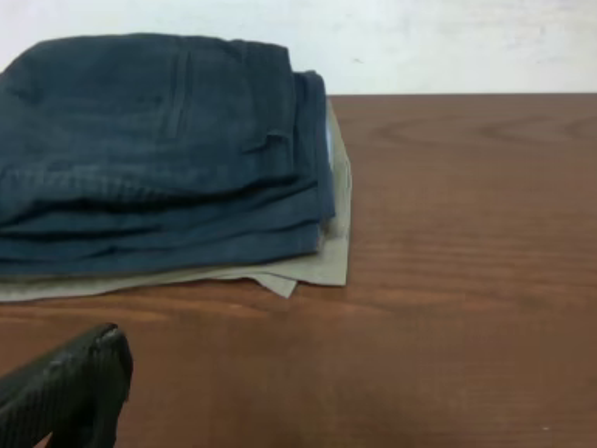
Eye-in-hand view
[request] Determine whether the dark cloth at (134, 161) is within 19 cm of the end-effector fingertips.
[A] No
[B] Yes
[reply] [A]
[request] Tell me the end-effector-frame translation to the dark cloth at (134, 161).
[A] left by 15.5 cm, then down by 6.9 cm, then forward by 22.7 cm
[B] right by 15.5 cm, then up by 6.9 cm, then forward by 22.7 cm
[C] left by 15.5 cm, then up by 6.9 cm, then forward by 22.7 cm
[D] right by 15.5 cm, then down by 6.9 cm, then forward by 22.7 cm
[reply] [A]
